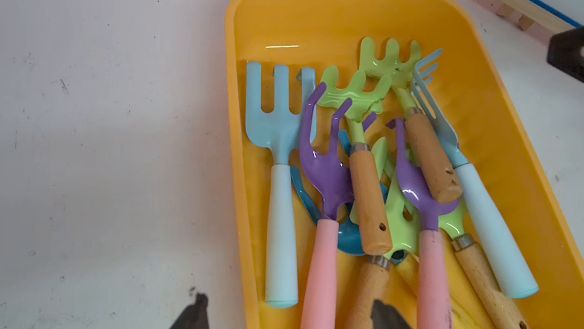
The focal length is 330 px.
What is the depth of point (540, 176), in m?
0.271
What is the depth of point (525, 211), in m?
0.278
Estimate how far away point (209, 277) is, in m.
0.256
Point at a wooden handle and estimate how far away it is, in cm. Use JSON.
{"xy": [443, 182], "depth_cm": 27.2}
